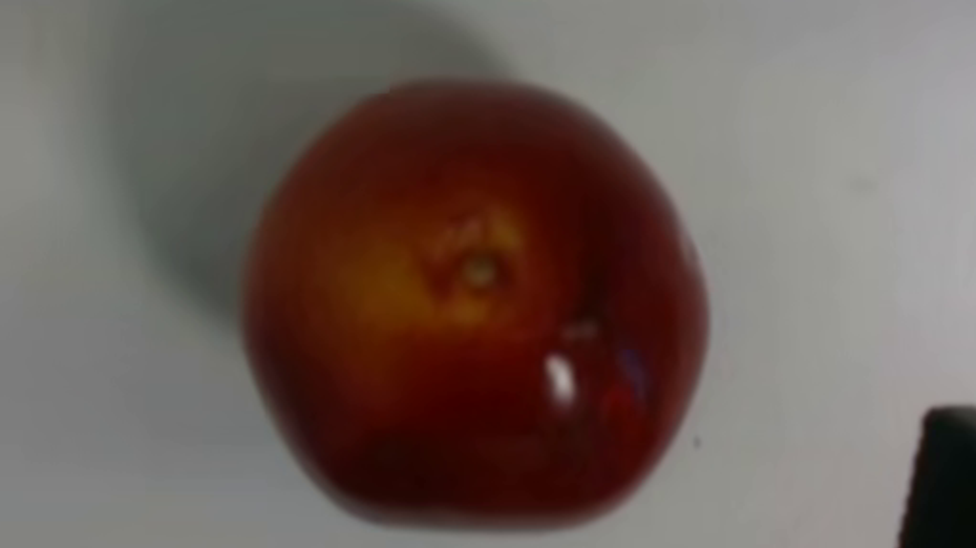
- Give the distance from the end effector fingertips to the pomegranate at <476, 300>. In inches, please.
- ~1.1 inches
